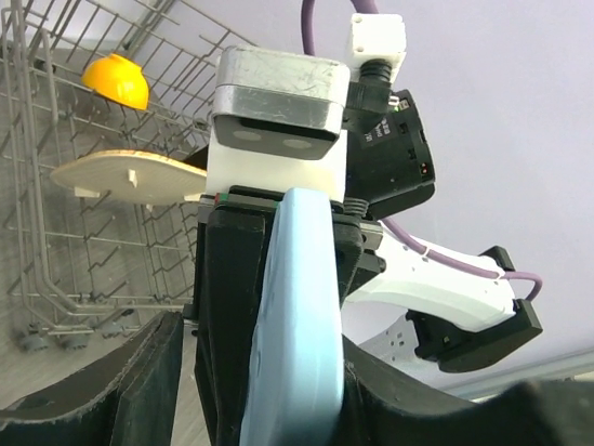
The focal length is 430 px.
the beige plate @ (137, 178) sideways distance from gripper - Left by 127 mm.
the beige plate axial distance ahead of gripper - 315 mm.
